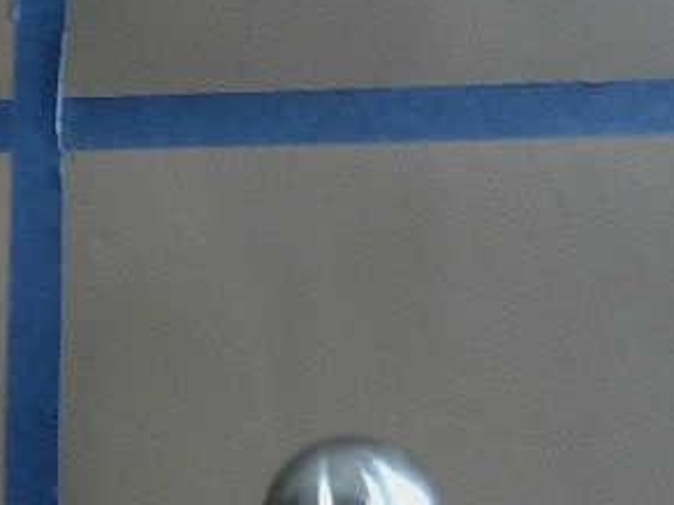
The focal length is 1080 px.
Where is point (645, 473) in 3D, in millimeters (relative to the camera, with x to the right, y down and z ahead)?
(51, 37, 181)

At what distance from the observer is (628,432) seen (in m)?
0.182

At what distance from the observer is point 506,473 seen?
182 mm

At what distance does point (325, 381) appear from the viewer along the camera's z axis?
0.608ft

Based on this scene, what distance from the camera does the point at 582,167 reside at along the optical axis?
7.42 inches

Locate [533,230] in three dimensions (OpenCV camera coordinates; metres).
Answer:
(0.034, -0.004, 0.187)

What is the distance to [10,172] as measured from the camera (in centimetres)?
19.3

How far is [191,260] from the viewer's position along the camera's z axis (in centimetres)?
18.9

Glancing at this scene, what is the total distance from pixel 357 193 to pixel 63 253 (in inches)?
2.11

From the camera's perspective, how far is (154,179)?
0.191 meters

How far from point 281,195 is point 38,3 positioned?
0.058 meters

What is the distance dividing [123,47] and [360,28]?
4.3 cm

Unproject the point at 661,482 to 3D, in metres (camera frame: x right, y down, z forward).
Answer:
(0.054, 0.038, 0.181)

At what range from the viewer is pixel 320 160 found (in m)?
0.191

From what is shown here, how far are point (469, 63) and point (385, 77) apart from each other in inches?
0.58

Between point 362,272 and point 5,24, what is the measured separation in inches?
3.14

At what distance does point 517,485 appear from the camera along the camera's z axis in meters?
0.182

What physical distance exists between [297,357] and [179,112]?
0.049 meters
